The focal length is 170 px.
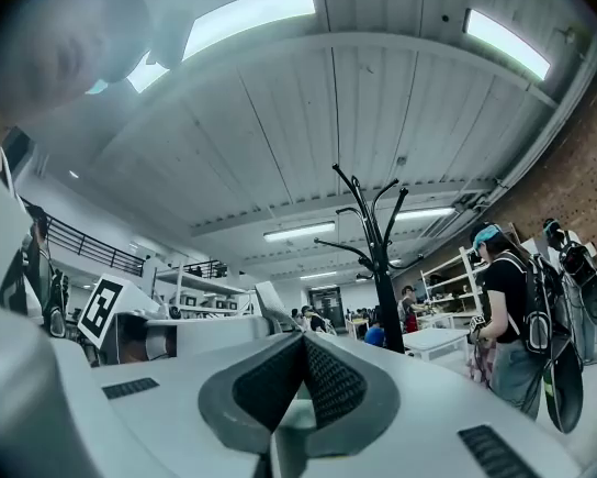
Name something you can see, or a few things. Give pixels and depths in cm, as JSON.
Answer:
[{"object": "coat rack", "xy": [380, 258], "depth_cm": 47.1}]

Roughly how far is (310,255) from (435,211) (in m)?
2.725

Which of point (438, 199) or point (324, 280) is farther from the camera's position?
point (324, 280)

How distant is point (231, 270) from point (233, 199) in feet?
7.234

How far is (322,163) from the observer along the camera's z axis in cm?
192.0

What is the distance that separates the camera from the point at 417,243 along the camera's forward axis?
13.246 ft

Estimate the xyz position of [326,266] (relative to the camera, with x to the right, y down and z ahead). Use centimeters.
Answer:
(73.8, 72.2, 427.2)

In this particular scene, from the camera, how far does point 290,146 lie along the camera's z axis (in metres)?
1.692

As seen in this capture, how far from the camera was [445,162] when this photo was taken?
1.806 meters

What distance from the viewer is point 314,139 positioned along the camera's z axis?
1618 mm

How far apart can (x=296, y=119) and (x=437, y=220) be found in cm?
371.4

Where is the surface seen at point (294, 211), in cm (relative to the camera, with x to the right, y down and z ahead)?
(-5.9, -41.8, 250.4)

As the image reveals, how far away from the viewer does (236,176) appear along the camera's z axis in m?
1.986

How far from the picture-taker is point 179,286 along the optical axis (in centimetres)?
178.9

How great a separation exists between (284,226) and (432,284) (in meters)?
4.516

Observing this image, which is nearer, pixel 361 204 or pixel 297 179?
pixel 361 204

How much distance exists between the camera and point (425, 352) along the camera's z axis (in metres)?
1.090

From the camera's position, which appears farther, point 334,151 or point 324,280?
point 324,280
